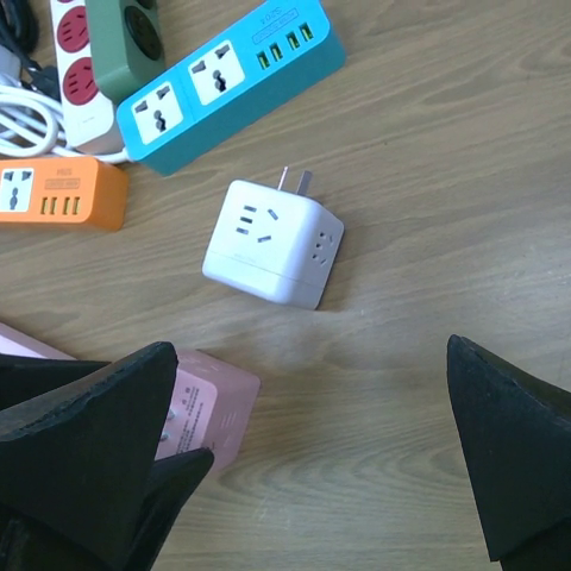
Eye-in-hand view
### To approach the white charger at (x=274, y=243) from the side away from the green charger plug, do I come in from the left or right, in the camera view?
right

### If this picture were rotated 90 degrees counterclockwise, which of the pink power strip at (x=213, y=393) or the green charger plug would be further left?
the green charger plug

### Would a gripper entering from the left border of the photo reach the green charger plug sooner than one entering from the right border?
yes

